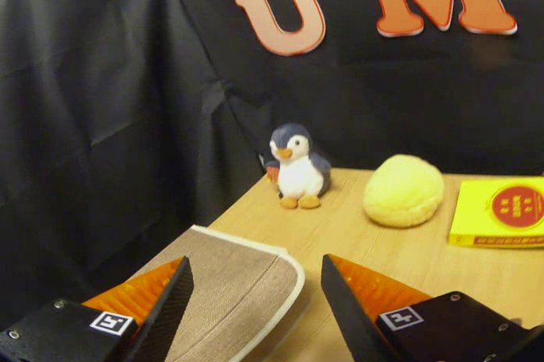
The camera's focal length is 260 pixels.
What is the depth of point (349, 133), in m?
0.773
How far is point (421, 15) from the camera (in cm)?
43.1
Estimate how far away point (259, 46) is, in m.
0.835
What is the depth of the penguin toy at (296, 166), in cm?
65.8
